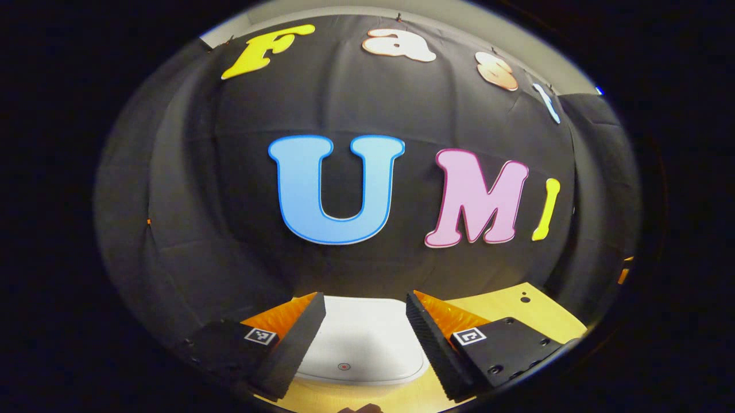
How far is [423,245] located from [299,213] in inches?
13.83

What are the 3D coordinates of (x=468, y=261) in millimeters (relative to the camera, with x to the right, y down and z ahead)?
(341, 191, 533)

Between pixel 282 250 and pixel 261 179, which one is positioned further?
pixel 282 250

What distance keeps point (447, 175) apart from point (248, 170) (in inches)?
20.37

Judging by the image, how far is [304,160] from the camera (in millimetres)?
400

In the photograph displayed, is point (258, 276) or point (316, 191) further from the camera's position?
point (258, 276)

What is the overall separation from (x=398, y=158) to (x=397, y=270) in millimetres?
368

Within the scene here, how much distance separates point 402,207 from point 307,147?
0.943ft

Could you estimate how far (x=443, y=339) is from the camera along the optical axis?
0.063 meters

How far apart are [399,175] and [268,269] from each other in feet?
1.681

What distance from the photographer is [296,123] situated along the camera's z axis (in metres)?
0.372

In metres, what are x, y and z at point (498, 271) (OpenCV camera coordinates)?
(0.526, 0.272, 0.564)

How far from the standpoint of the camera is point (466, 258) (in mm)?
528

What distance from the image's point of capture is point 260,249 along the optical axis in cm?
47.8

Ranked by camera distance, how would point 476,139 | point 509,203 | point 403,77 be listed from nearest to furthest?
point 403,77 → point 476,139 → point 509,203

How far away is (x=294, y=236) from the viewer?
46.9 cm

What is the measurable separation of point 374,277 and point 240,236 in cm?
44.1

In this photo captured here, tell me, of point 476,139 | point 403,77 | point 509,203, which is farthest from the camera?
point 509,203

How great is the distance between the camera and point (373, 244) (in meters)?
0.489

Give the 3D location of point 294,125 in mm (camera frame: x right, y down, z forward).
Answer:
(-176, -234, 374)

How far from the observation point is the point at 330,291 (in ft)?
1.835

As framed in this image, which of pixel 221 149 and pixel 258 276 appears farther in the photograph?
pixel 258 276

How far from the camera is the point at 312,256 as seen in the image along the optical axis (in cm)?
49.5
